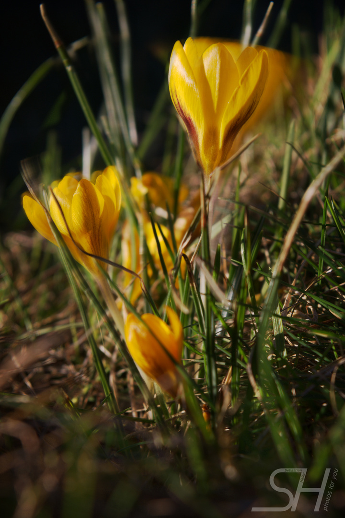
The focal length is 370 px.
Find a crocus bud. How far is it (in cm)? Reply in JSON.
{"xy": [156, 347], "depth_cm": 9.8}
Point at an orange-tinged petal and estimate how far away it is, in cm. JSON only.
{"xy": [186, 94], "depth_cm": 10.6}
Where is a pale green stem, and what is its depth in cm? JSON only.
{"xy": [111, 305], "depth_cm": 11.2}
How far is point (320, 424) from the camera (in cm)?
10.5
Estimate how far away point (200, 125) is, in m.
0.109
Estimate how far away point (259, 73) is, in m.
0.102
